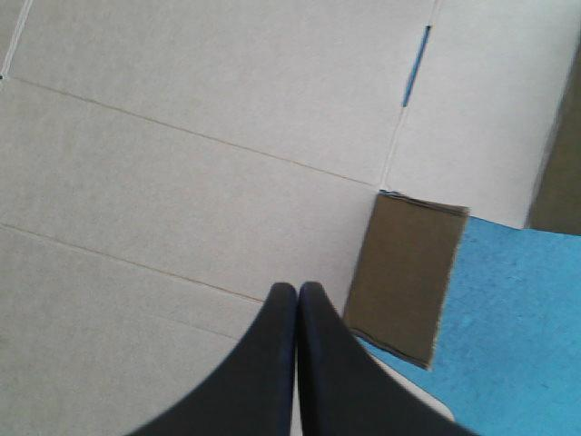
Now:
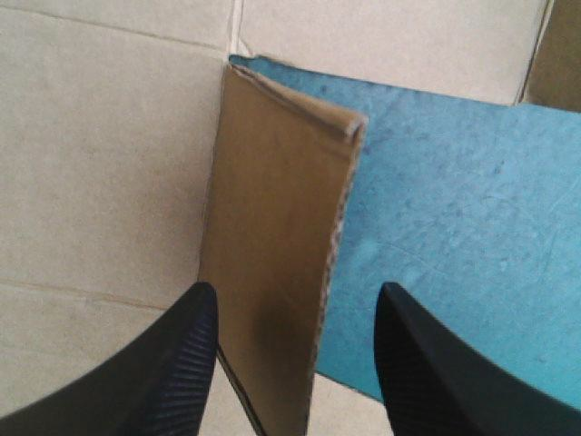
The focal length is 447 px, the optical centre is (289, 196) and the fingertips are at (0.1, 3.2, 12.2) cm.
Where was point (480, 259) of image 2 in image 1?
[506, 314]
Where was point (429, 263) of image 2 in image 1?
[477, 313]
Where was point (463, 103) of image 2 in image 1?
[496, 225]
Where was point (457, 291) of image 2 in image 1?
[493, 333]
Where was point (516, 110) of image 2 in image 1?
[524, 232]
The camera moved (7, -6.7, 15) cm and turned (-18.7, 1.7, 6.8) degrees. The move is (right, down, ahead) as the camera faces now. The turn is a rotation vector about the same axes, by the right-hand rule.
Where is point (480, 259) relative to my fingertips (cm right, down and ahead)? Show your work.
In image 1: (506, 314)
Lens distortion: small
Without the rotation = (506, 314) rotated by (18.7, -1.7, -6.8) degrees = (489, 141)
Disparity in y = 141 − 259 = -118 px
Pixels from centre = 141 − 196 = -55 px
Depth = (focal length × move down − pixels from centre × move ahead) / disparity = (447 × (-6.7) − (-55) × 15) / (-118) = (-2994.9 − (-825)) / (-118) = -2169.9 / (-118) = 18.4 cm
Right of the camera = (x − centre x) × depth / focal length = (480 − 289) × 18.4 / 447 = 7.9 cm
Down from the camera = (y − centre y) × depth / focal length = (259 − 196) × 18.4 / 447 = 2.6 cm
Offset = (right, down, depth) − fingertips = (7.9, 2.6, 18.4) − (0.1, 3.2, 12.2) = (7.8, -0.6, 6.2) cm
Between the fingers? no
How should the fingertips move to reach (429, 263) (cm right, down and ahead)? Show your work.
In image 1: (477, 313)
Lens distortion: small
Without the rotation = (477, 313) rotated by (18.7, -1.7, -6.8) degrees = (461, 143)
Disparity in y = 143 − 263 = -120 px
Pixels from centre = 143 − 196 = -53 px
Depth = (focal length × move down − pixels from centre × move ahead) / disparity = (447 × (-6.7) − (-53) × 15) / (-120) = (-2994.9 − (-795)) / (-120) = -2199.9 / (-120) = 18.3 cm
Right of the camera = (x − centre x) × depth / focal length = (429 − 289) × 18.3 / 447 = 5.7 cm
Down from the camera = (y − centre y) × depth / focal length = (263 − 196) × 18.3 / 447 = 2.7 cm
Offset = (right, down, depth) − fingertips = (5.7, 2.7, 18.3) − (0.1, 3.2, 12.2) = (5.6, -0.5, 6.1) cm
Between the fingers? no
